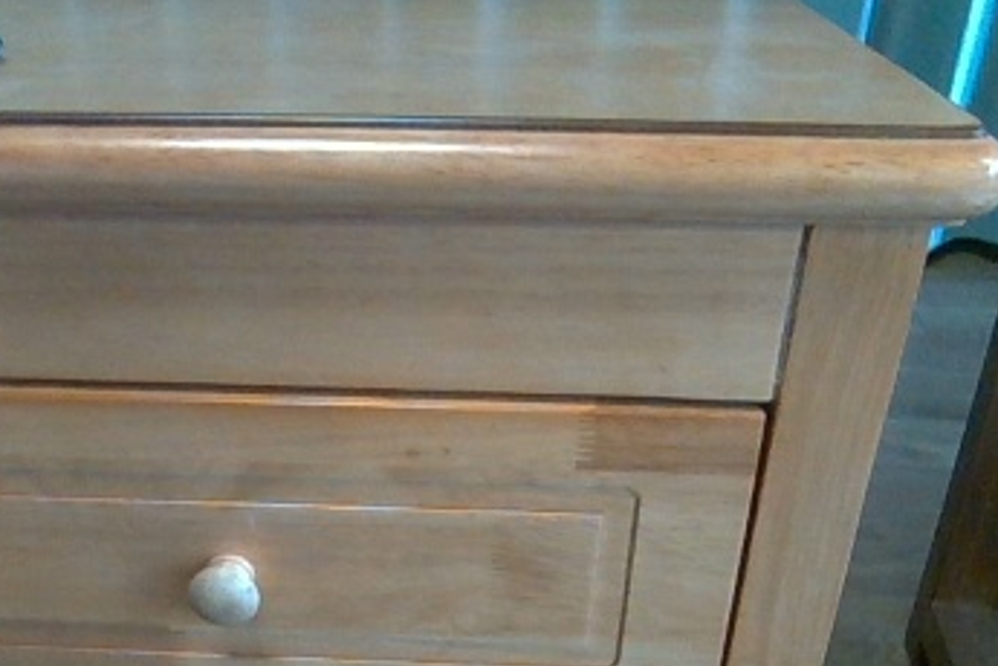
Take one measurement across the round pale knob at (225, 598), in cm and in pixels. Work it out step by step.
Physical span ≈ 2.6 cm
Edges: (225, 554), (225, 626)
Apparent span = 626 − 554 = 72 px
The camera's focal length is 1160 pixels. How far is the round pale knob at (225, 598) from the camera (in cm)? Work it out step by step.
Distance = focal length × physical span ÷ apparent span = 1160 × 2.6 ÷ 72 = 41.9 cm
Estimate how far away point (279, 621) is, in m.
0.44
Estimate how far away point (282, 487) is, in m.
0.41
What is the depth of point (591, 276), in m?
0.36
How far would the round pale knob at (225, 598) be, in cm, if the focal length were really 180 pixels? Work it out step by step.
Distance = focal length × physical span ÷ apparent span = 180 × 2.6 ÷ 72 = 6.5 cm
